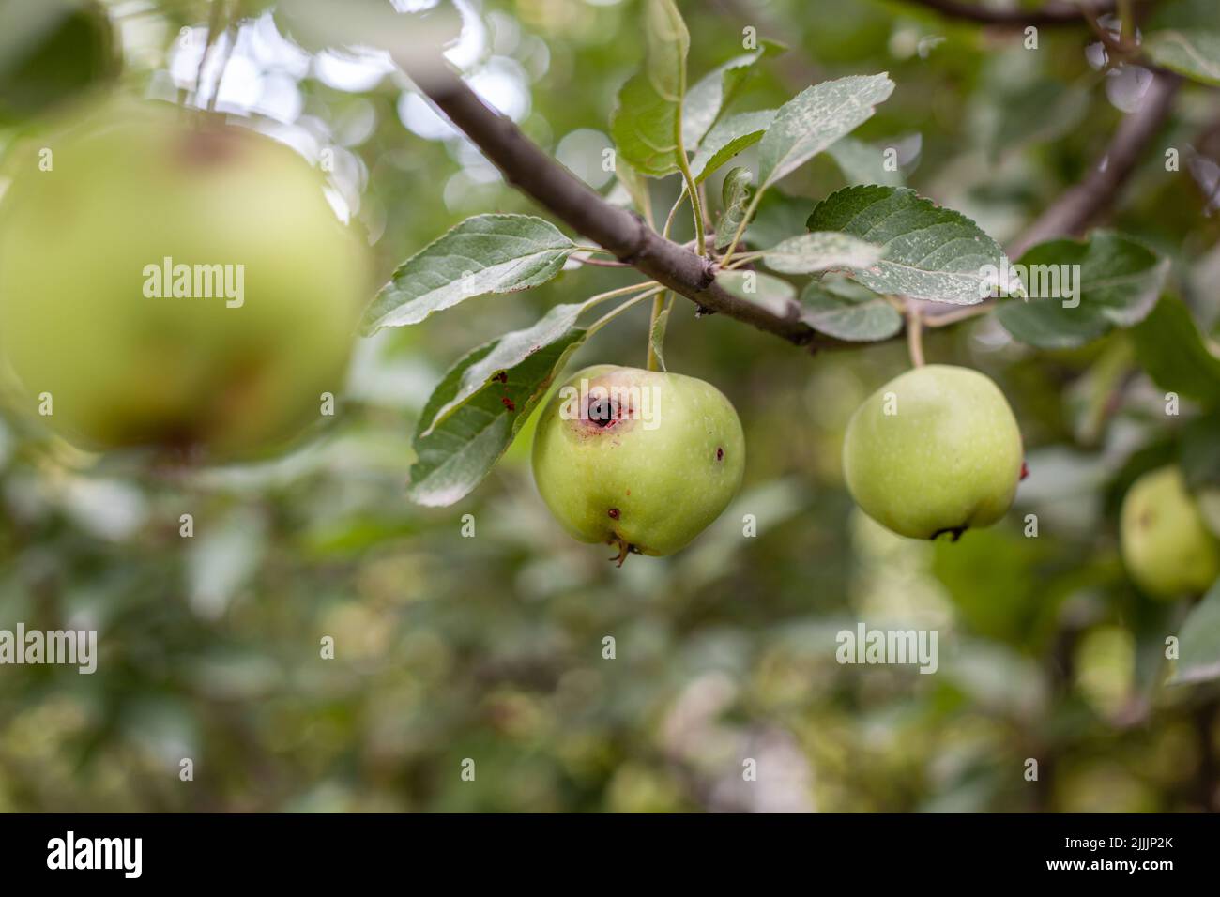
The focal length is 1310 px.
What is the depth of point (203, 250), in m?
0.32
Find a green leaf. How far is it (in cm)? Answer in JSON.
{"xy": [470, 266], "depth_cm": 34.6}
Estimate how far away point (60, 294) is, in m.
0.32
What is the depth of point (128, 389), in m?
0.33
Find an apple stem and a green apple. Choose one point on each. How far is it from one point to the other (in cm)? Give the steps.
Apple stem: at (651, 329), depth ≈ 36.8 cm
Green apple: at (638, 458), depth ≈ 35.2 cm
Difference in the image plane ≈ 3.6 cm
Depth difference = 36.8 − 35.2 = 1.6 cm
Straight-line distance = √(difference in the image plane² + depth difference²) = √(3.6² + 1.6²) = 3.9 cm
